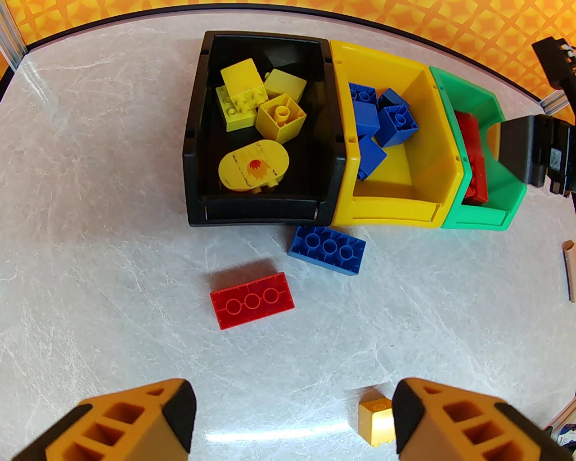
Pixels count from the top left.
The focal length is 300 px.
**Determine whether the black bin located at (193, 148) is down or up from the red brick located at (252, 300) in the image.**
Up

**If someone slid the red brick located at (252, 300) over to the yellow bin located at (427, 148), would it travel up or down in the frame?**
Up

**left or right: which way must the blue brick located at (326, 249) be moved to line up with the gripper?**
Left

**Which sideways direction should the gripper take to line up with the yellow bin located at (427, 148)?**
Right

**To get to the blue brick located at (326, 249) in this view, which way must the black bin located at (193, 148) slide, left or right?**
Right

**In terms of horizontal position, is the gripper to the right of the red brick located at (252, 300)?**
Yes

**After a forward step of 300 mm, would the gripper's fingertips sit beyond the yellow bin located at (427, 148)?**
Yes

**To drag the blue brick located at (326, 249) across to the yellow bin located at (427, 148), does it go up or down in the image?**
Up

